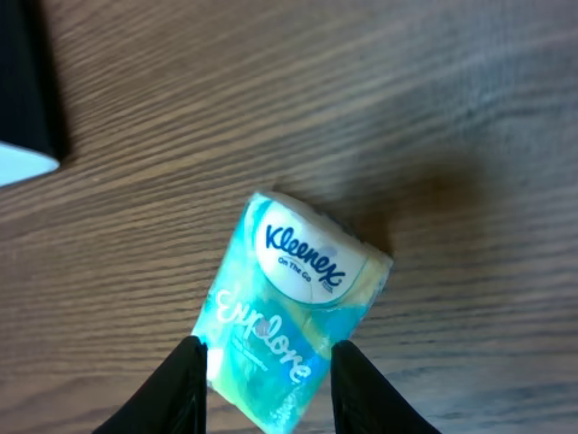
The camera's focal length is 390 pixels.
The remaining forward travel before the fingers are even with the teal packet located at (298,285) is 0.031 m.
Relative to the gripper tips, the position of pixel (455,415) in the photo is lower.
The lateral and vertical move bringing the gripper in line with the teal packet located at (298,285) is 0.006 m to the right and 0.000 m up.
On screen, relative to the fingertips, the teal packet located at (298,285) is higher.
